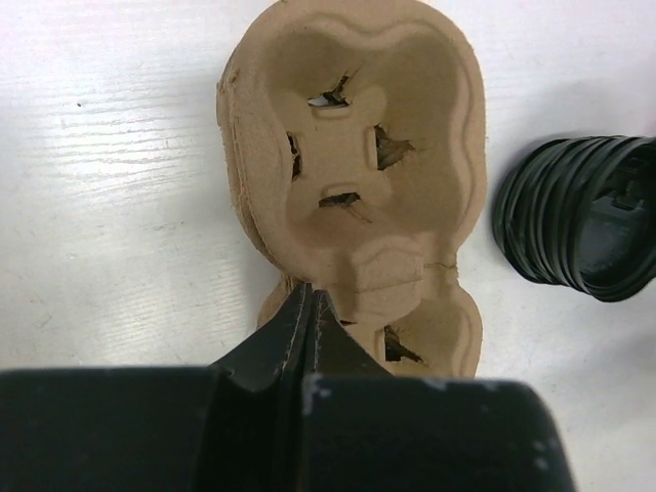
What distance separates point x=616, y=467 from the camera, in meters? 0.385 meters
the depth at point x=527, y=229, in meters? 0.230 meters
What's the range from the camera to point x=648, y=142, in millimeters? 199 millimeters
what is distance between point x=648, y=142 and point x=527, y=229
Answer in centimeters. 6.9 centimeters
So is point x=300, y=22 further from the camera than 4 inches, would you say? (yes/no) yes
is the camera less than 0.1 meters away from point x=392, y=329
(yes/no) no
